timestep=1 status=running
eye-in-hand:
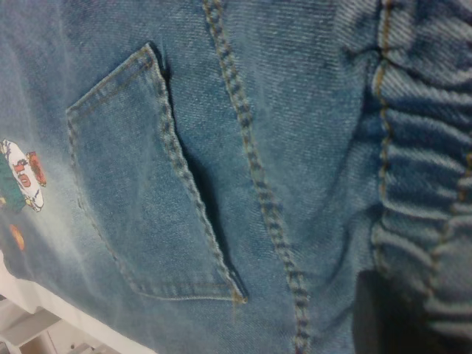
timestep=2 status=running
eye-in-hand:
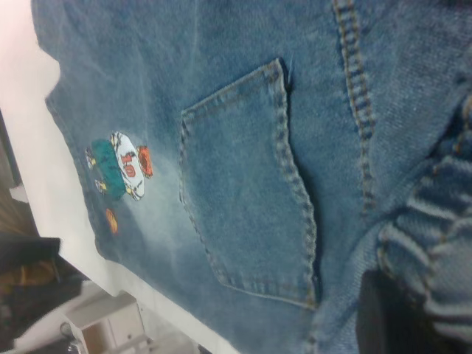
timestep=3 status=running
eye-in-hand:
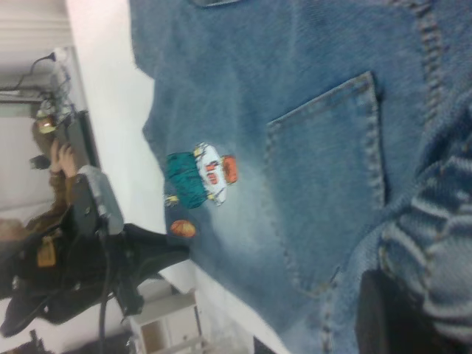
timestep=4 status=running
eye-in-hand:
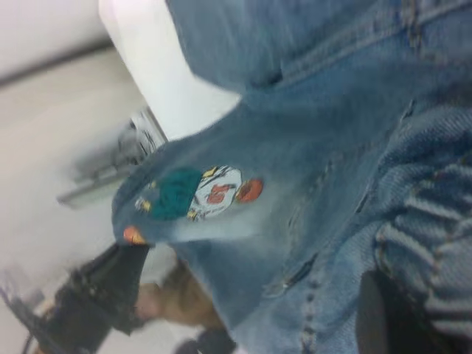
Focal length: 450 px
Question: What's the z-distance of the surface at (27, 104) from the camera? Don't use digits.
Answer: One thousand fourteen millimetres

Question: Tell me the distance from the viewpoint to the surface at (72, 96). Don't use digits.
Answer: One thousand thirty-one millimetres

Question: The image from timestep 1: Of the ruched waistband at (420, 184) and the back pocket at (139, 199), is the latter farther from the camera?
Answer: Yes

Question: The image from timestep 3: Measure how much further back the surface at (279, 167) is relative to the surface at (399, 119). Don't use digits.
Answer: Ninety-nine millimetres

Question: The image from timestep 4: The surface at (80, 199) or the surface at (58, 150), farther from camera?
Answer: The surface at (80, 199)

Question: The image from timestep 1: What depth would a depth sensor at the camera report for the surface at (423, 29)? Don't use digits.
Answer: One hundred eleven millimetres

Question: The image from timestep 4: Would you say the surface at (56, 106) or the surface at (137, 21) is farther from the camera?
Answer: The surface at (56, 106)

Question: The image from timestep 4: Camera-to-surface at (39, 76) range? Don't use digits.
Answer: One thousand seventeen millimetres

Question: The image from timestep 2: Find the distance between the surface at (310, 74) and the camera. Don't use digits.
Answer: One hundred ninety-six millimetres

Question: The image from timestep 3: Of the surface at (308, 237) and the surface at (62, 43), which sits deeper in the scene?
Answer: The surface at (62, 43)

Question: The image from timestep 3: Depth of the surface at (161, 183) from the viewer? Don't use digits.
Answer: Five hundred eighty-five millimetres

